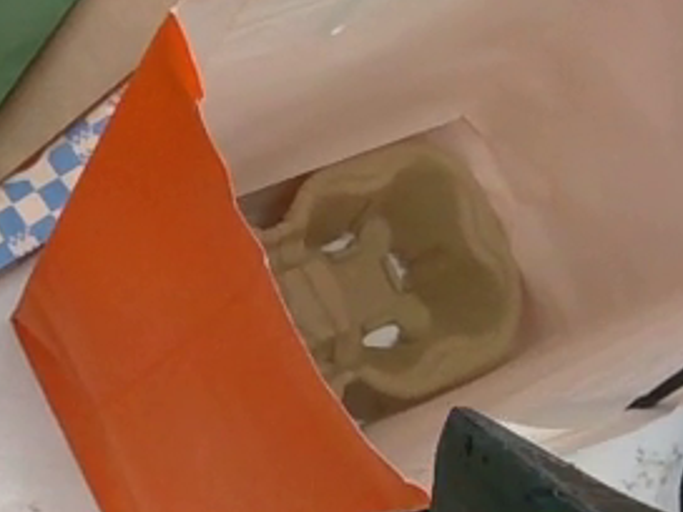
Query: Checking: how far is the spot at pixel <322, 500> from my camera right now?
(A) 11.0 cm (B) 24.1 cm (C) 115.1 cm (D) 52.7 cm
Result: (B)
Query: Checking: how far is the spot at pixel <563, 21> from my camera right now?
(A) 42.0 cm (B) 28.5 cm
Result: (A)
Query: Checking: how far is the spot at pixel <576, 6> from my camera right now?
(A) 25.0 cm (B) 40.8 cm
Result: (B)
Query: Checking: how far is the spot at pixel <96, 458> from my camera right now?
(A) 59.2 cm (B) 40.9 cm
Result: (B)
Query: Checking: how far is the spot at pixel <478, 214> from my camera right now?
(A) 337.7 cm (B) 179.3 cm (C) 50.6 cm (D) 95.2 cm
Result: (C)
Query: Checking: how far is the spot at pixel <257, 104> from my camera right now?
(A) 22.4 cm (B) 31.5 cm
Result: (B)
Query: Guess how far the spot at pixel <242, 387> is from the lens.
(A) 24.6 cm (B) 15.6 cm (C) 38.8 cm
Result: (A)
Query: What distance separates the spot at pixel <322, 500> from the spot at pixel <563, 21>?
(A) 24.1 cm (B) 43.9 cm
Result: (A)
